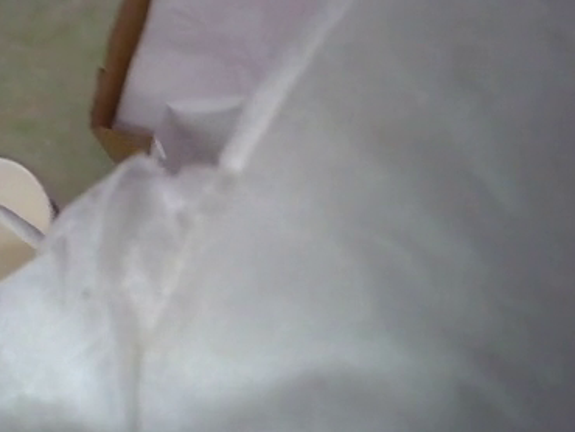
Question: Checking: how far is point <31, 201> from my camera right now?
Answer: 0.282 meters.

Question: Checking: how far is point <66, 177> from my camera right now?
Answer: 0.504 meters.

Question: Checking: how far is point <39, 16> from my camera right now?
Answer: 0.582 meters.

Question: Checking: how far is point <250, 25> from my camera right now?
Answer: 0.508 meters.

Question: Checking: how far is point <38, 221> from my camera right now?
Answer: 0.277 meters.

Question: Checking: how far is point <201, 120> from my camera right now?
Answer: 0.200 meters.

